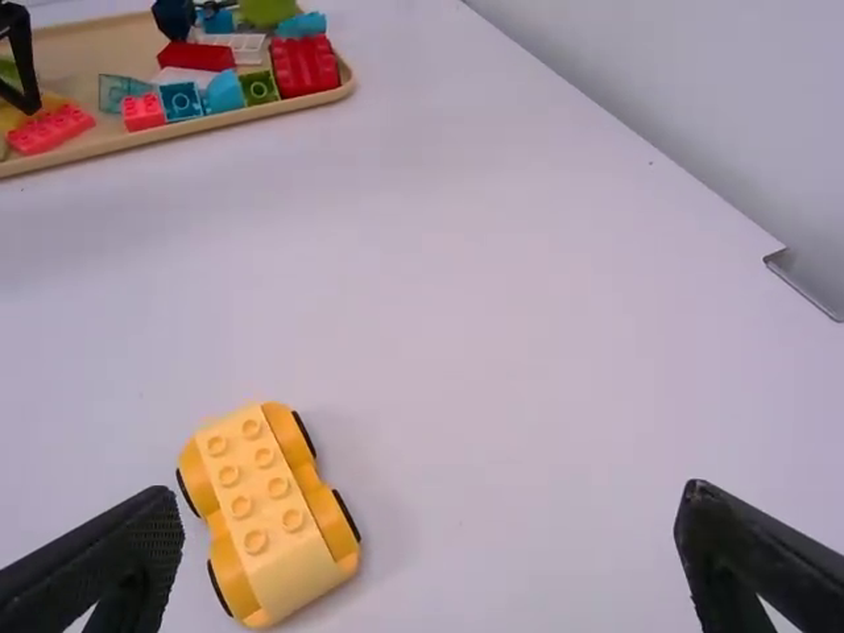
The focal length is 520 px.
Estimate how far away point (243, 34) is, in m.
0.549
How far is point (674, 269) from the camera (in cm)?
35.8
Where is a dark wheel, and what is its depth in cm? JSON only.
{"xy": [338, 497], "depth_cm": 22.8}
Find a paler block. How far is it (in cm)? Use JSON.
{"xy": [285, 540], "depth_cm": 20.6}
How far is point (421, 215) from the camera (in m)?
0.389
